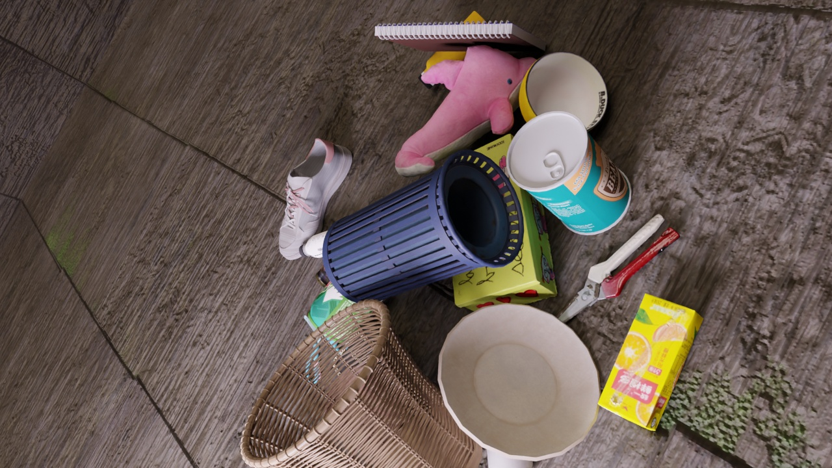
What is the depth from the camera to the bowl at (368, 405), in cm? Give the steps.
Edges: (378, 364), (378, 452)
Actual span parallel to the image plane ~ 12.4 cm
Apparent span = 452 - 364 = 88 px
Focal length ~ 600 px
Depth = focal length * actual span / apparent span = 600 * 12.4 / 88 = 84.5 cm
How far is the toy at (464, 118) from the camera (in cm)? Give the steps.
Edges: (469, 47), (430, 171)
Actual span parallel to the image plane ~ 19.1 cm
Apparent span = sqrt((469 - 430)**2 + (171 - 47)**2) = 130 px
Depth = focal length * actual span / apparent span = 600 * 19.1 / 130 = 88.2 cm
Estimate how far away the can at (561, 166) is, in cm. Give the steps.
Edges: (522, 126), (618, 223)
Actual span parallel to the image plane ~ 16.6 cm
Apparent span = sqrt((618 - 522)**2 + (223 - 126)**2) = 136 px
Depth = focal length * actual span / apparent span = 600 * 16.6 / 136 = 73.2 cm
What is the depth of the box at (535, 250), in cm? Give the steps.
Edges: (496, 139), (523, 304)
Actual span parallel to the image plane ~ 22.8 cm
Apparent span = sqrt((523 - 496)**2 + (304 - 139)**2) = 167 px
Depth = focal length * actual span / apparent span = 600 * 22.8 / 167 = 81.9 cm
